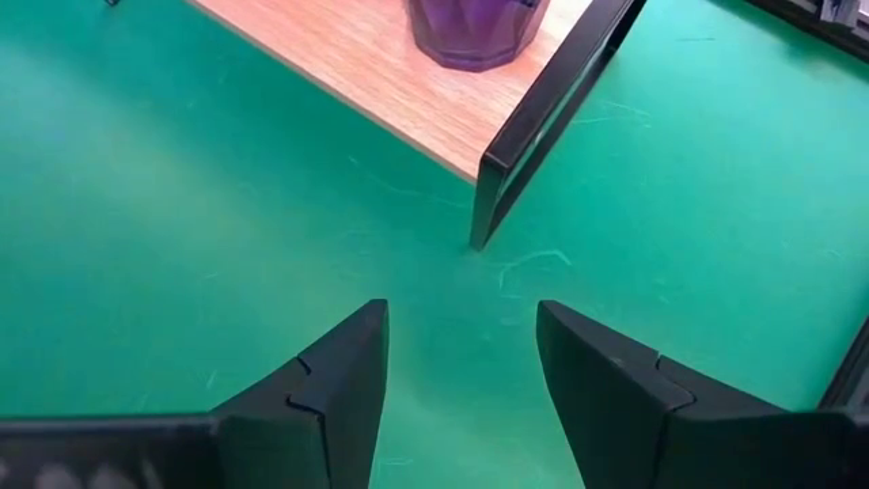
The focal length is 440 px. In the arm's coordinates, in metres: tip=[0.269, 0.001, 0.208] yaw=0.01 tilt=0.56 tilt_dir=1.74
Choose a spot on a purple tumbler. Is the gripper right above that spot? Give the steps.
Purple tumbler: at (471, 33)
Where the gripper would land: (477, 327)
Offset right in the picture ≈ -0.001 m
Offset up in the picture ≈ 0.115 m
Picture right, in the arm's axes = (cos(yaw), sin(yaw)) = (cos(0.01), sin(0.01)) = (1.000, 0.010)
Picture up, in the arm's axes = (-sin(yaw), cos(yaw)) = (-0.010, 1.000)
Move = offset right × picture right + offset up × picture up = -0.001 × (1.000, 0.010) + 0.115 × (-0.010, 1.000) = (-0.002, 0.115) m
Goal = tip + move = (0.269, 0.001) + (-0.002, 0.115) = (0.267, 0.116) m
Distance to move = √((-0.002)² + 0.115²) = 0.115 m
Lined up (within 0.02 m)? 0.115 ≥ 0.02, so no
